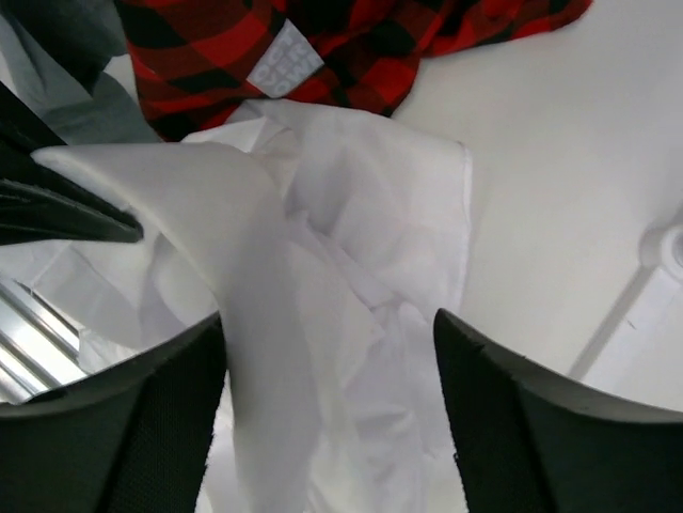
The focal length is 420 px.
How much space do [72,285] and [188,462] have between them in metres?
0.109

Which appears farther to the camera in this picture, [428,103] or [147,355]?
[428,103]

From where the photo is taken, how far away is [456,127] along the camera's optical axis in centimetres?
42.1

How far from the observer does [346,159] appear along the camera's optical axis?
0.378 m

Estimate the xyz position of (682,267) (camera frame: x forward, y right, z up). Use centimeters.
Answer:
(38.1, 31.4, -0.7)

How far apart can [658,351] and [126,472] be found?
0.472 meters

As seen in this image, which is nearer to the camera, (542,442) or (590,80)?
(542,442)

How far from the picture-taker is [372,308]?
374mm

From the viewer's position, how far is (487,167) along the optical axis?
16.38 inches

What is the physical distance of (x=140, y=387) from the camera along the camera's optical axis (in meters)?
0.081

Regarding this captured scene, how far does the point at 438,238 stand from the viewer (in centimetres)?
38.7

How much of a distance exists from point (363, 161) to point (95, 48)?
0.239 meters

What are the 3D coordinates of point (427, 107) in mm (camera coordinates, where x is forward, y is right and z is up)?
(423, 87, 155)

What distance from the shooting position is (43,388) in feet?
1.206

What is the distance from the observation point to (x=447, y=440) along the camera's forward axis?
37.2 cm

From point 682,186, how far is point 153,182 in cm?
50.5

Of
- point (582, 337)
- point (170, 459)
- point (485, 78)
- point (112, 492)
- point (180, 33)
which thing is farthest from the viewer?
point (485, 78)

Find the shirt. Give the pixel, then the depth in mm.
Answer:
(374,278), 381 mm
